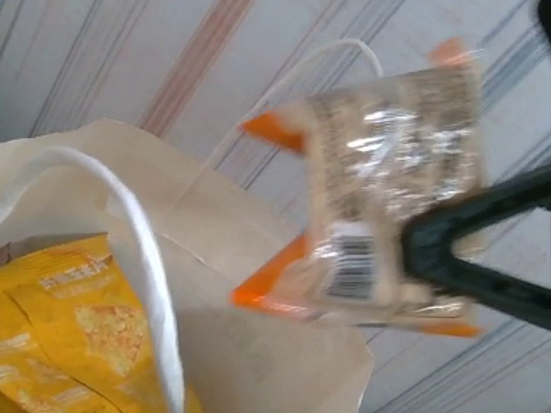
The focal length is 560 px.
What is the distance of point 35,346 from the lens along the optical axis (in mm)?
238

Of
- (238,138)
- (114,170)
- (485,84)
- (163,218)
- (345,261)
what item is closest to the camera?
(345,261)

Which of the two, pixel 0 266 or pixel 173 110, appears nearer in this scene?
pixel 0 266

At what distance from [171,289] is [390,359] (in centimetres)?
36.4

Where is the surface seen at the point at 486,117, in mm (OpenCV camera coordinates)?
(183, -76, 511)

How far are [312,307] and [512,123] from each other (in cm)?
41.0

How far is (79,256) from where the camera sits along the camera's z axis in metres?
0.30

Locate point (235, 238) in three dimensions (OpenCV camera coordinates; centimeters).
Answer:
(-2.3, 1.8, 31.5)

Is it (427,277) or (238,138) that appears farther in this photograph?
(238,138)

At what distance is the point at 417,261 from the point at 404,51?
1.252 feet

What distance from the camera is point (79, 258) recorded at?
300 millimetres

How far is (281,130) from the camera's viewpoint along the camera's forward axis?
0.558 ft

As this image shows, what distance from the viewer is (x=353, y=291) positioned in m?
0.16

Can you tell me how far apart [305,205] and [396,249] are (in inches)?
16.45

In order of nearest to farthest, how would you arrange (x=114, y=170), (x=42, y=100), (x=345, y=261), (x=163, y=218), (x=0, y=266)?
(x=345, y=261) < (x=0, y=266) < (x=114, y=170) < (x=163, y=218) < (x=42, y=100)

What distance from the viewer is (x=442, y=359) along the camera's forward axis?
0.60 m

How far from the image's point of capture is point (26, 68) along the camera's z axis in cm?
61.7

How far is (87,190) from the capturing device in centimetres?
29.2

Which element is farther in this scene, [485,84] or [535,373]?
[535,373]

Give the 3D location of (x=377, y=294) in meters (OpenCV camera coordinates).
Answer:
(0.029, 0.025, 0.161)

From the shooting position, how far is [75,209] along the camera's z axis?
0.983ft

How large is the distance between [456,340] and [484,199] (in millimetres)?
465

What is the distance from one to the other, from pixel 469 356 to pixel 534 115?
0.25 m
